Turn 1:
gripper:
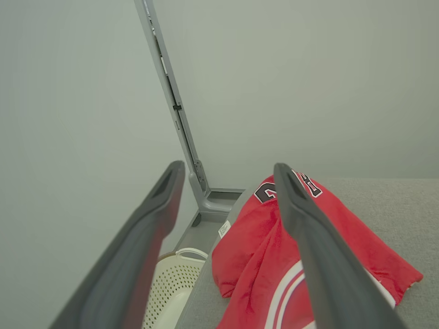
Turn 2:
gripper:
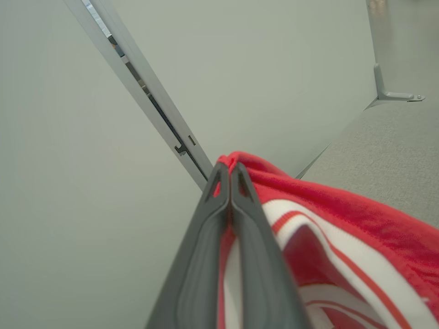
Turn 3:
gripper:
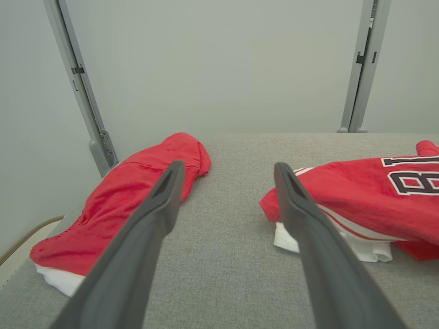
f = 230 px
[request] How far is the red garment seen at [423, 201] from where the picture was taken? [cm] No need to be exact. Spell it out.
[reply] Twenty-one centimetres.
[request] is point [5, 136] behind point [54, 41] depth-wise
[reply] No.
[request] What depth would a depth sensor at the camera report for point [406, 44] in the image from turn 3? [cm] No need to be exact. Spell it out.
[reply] Sixty-five centimetres.
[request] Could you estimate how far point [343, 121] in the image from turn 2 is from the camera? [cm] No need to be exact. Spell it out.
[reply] One hundred centimetres.
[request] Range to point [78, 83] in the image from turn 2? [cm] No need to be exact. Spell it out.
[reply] Forty-nine centimetres.
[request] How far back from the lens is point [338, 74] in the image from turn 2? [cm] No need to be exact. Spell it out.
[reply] Ninety-two centimetres.
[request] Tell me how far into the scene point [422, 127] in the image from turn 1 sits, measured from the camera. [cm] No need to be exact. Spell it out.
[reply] Sixty-five centimetres.
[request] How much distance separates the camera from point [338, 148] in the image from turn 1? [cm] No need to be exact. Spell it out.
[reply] Seventy-seven centimetres.
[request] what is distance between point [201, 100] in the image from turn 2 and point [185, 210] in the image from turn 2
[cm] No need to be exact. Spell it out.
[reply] Thirty-three centimetres.
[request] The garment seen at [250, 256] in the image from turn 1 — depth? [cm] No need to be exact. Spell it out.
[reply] Twenty-nine centimetres.
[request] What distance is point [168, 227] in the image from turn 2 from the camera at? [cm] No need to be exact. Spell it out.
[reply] Sixty-seven centimetres.
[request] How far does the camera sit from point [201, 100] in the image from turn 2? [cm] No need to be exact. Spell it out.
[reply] Sixty-four centimetres.
